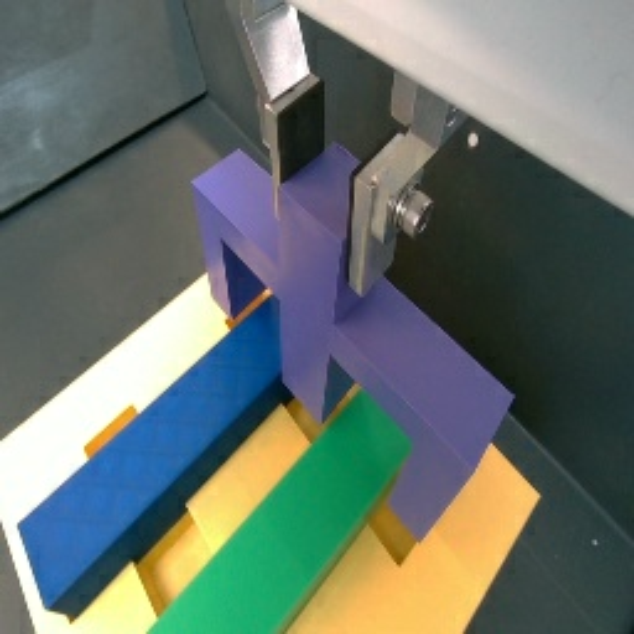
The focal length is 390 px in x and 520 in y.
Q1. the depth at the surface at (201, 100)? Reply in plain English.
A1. Looking through the camera, the surface at (201, 100) is about 47.2 cm away.

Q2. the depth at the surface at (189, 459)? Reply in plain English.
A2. Looking through the camera, the surface at (189, 459) is about 19.6 cm away.

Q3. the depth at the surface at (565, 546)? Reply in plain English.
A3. Looking through the camera, the surface at (565, 546) is about 25.3 cm away.

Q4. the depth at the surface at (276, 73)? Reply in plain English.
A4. Looking through the camera, the surface at (276, 73) is about 12.6 cm away.

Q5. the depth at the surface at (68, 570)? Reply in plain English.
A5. Looking through the camera, the surface at (68, 570) is about 17.3 cm away.

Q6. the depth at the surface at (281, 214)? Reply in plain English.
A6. Looking through the camera, the surface at (281, 214) is about 14.7 cm away.

